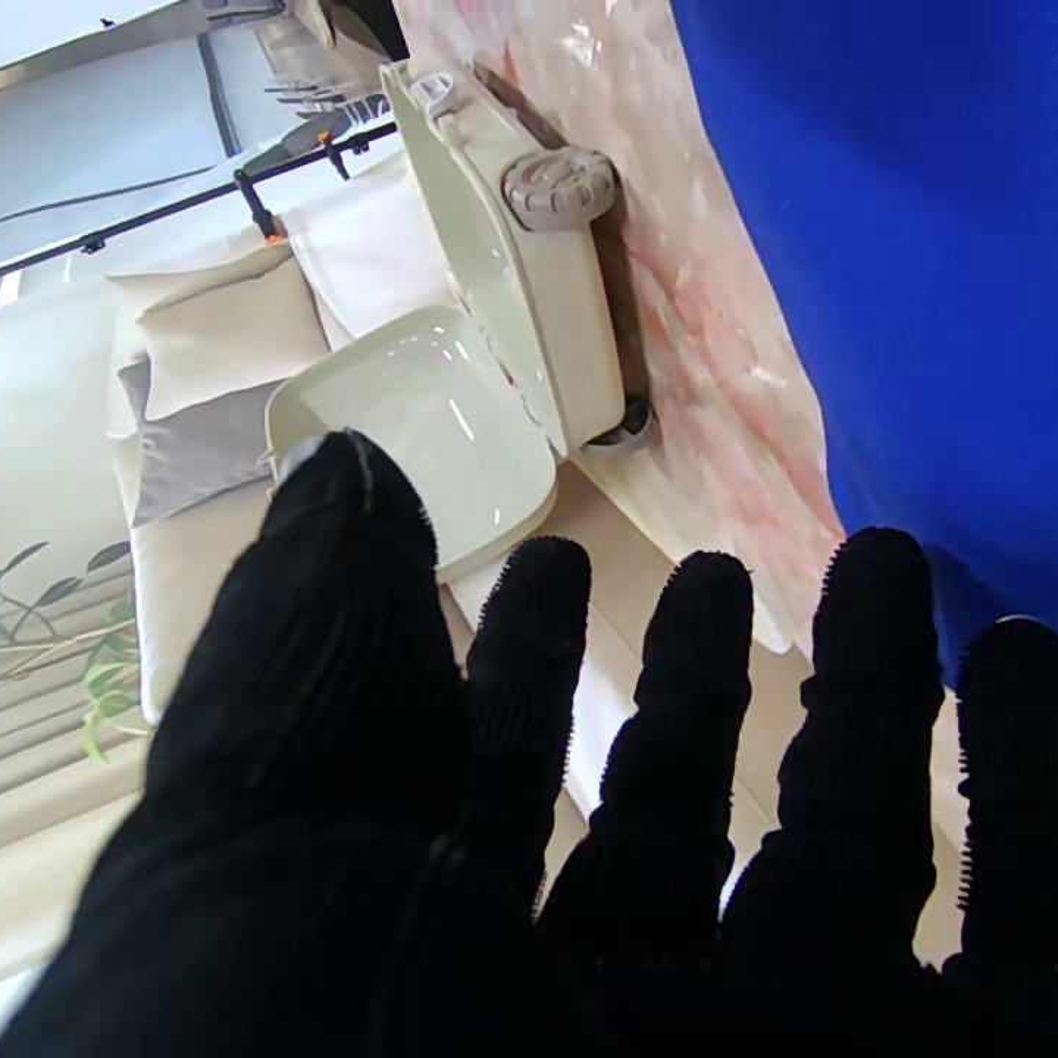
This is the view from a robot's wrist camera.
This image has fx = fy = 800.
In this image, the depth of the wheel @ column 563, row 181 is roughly 16.0 in.
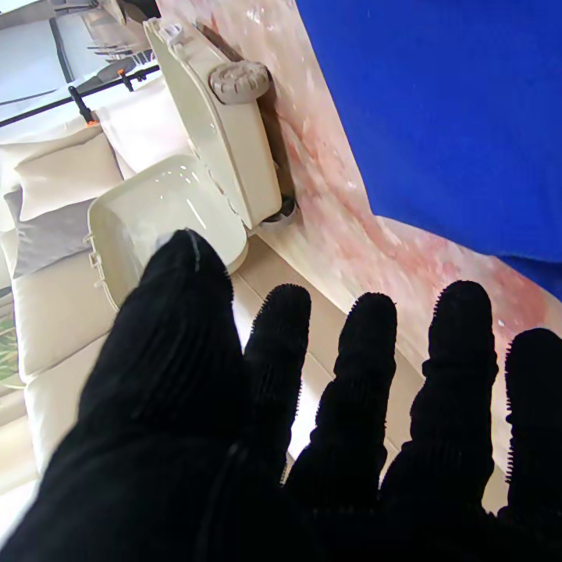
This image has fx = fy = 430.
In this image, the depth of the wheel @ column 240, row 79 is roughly 16.0 in.
